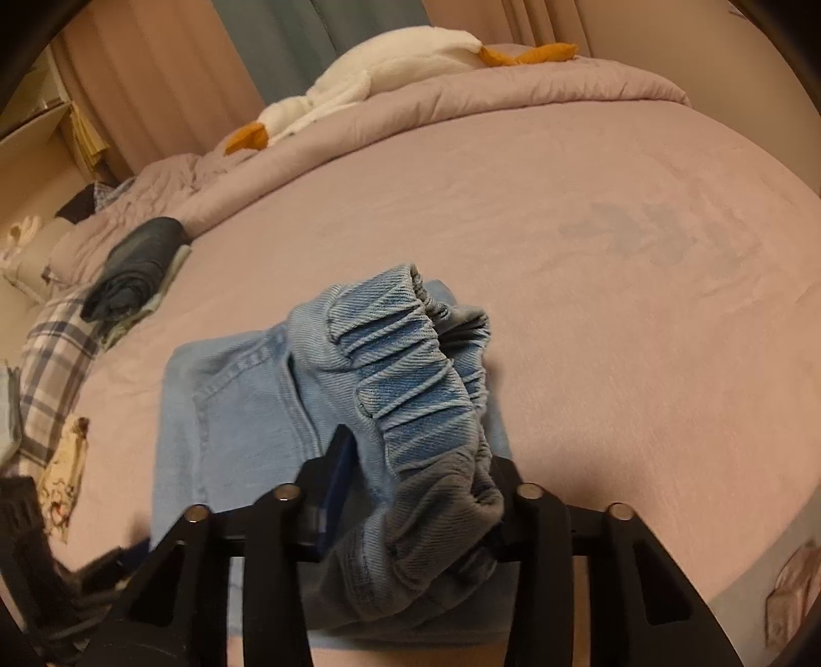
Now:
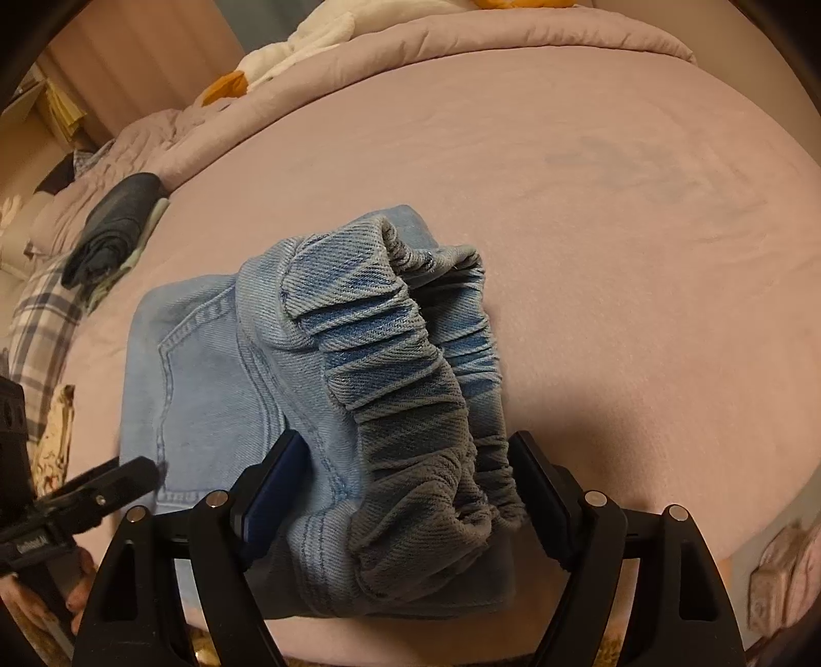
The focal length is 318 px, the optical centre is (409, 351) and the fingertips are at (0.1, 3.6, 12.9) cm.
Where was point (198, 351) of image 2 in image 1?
[239, 395]
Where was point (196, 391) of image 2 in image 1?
[235, 435]
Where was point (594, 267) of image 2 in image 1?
[606, 335]
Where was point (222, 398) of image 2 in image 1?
[261, 437]
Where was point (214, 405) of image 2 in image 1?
[252, 445]
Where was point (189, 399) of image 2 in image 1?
[228, 444]
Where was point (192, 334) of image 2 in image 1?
[233, 381]
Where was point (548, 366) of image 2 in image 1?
[562, 430]
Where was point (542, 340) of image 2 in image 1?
[558, 408]
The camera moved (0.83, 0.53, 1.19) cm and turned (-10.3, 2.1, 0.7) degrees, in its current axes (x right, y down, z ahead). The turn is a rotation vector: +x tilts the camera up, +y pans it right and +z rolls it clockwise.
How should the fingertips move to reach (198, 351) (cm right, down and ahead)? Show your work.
Match in image 1: (239, 395)
Lens distortion: too large to triangulate
Depth ≈ 13.8 cm
Right of the camera ≈ -10.9 cm
Down from the camera ≈ 0.0 cm
Offset = (right, down, depth) - fingertips = (-10.9, 0.0, 13.8) - (0.1, 3.6, 12.9) = (-11.0, -3.6, 0.9) cm
Between the fingers? no
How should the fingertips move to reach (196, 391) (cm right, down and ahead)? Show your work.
Match in image 1: (235, 435)
Lens distortion: too large to triangulate
Depth ≈ 14.0 cm
Right of the camera ≈ -11.3 cm
Down from the camera ≈ 2.1 cm
Offset = (right, down, depth) - fingertips = (-11.3, 2.1, 14.0) - (0.1, 3.6, 12.9) = (-11.4, -1.5, 1.1) cm
Between the fingers? no
